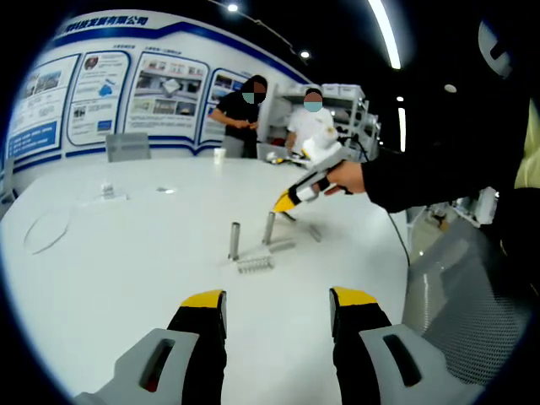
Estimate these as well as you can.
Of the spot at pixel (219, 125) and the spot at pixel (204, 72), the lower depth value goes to the spot at pixel (204, 72).
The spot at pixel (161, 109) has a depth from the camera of 5.0 feet.
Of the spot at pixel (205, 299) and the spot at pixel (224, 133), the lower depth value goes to the spot at pixel (205, 299).
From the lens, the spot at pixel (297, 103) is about 9.9 feet away.
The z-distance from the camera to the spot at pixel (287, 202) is 1.2 feet.
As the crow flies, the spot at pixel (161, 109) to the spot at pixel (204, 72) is 2.4 feet.
